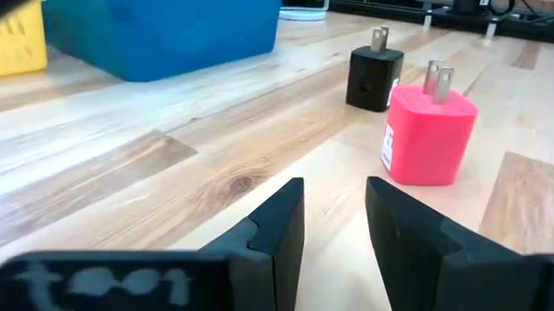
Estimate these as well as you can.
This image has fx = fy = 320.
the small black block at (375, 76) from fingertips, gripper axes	Right 35 mm, up 19 mm, forward 127 mm
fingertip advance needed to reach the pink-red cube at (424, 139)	43 mm
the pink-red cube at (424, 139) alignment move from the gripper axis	Right 44 mm, up 4 mm
